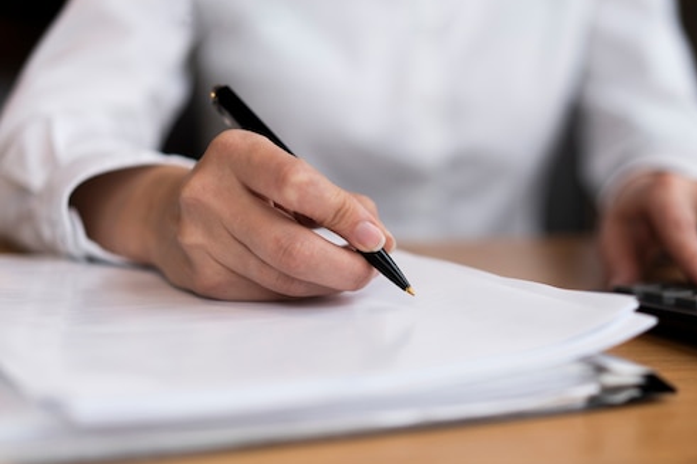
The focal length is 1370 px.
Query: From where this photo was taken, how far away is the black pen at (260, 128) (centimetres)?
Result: The black pen at (260, 128) appears at a camera distance of 57.7 centimeters.
